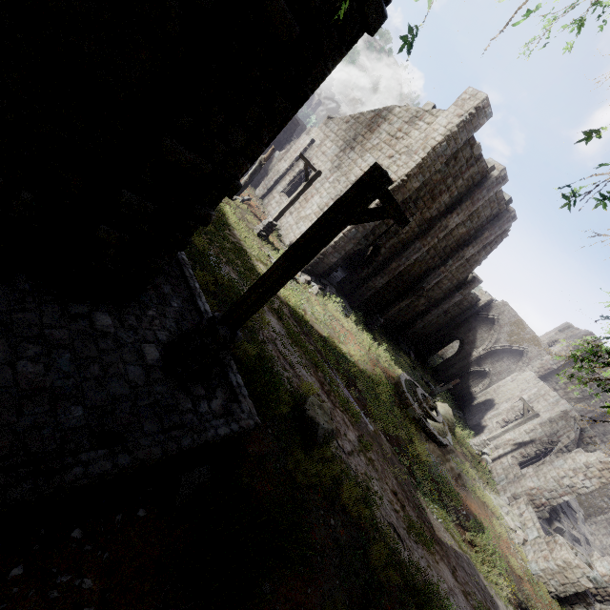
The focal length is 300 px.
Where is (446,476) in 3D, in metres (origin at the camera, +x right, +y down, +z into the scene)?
(6.16, 7.45, 13.28)

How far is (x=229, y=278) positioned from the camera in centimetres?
1094

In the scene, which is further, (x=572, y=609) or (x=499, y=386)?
(x=499, y=386)

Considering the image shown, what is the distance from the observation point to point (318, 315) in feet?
48.5

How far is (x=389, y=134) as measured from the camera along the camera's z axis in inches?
696

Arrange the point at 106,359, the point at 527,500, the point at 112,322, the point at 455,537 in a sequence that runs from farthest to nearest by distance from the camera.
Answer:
1. the point at 527,500
2. the point at 455,537
3. the point at 112,322
4. the point at 106,359

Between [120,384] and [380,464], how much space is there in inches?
333

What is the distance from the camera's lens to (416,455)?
40.9ft

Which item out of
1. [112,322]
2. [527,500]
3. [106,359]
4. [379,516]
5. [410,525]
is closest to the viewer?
[106,359]

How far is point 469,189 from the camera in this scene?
720 inches

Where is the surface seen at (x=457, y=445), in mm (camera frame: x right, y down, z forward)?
(8840, 8124, 17625)

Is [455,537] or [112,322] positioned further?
[455,537]

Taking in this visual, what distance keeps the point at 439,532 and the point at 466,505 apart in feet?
13.2

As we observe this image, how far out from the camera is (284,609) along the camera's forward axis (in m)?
4.93

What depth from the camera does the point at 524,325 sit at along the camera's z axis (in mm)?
28891

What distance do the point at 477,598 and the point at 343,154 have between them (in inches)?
845

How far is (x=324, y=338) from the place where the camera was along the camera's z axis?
13781 mm

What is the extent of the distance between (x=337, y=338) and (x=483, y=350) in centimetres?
2237

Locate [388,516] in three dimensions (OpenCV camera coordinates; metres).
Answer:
(2.29, 5.81, 8.39)

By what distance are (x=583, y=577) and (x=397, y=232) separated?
1773 centimetres

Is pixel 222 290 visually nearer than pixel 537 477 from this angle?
Yes

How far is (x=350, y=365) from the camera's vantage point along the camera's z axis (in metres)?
13.7

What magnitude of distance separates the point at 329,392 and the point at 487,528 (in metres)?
9.38
